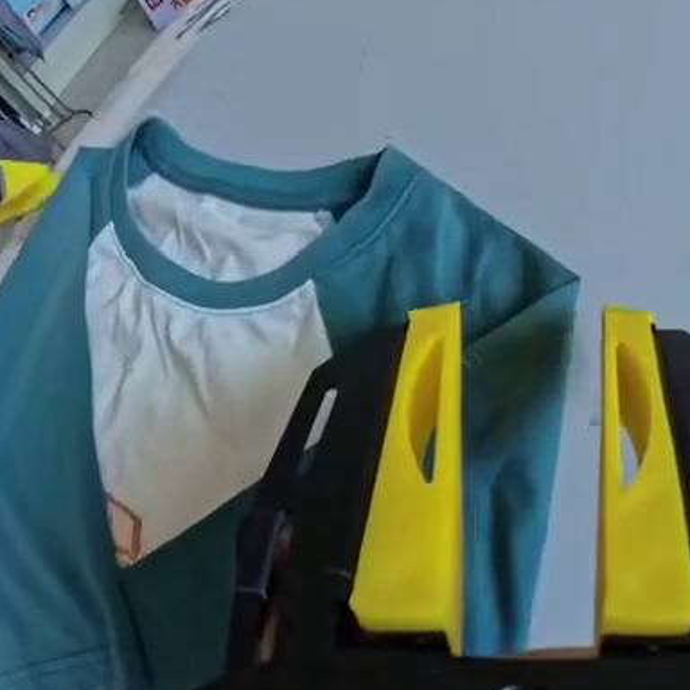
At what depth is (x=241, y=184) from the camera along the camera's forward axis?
15.41 inches

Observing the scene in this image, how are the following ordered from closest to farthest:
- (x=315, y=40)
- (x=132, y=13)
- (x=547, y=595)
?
(x=547, y=595), (x=315, y=40), (x=132, y=13)

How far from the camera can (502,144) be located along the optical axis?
321 millimetres

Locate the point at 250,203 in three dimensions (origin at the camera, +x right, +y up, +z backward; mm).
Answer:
(-75, 104, -389)

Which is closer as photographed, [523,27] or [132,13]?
[523,27]

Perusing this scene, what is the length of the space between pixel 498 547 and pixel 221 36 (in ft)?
2.003

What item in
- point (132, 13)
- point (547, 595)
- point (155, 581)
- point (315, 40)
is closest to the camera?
point (547, 595)

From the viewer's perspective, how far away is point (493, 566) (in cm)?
22.6

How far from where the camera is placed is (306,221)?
1.192ft

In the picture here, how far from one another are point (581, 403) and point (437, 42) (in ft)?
1.090

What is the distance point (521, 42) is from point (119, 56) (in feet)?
7.791

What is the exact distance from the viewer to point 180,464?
0.335m

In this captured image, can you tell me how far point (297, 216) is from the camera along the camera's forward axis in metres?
0.368

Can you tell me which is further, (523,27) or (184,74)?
(184,74)

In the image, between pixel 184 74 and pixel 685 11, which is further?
pixel 184 74

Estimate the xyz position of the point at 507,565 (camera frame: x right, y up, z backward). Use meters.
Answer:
(0.071, -0.106, -0.223)

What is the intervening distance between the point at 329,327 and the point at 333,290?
0.079 ft

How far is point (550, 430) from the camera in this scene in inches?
9.24

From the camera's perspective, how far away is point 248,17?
0.552 meters

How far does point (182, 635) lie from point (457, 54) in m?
0.455

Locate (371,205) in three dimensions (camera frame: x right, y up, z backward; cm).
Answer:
(1.4, 8.8, -32.3)

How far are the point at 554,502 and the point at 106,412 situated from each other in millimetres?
324

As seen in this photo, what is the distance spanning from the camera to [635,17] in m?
0.321
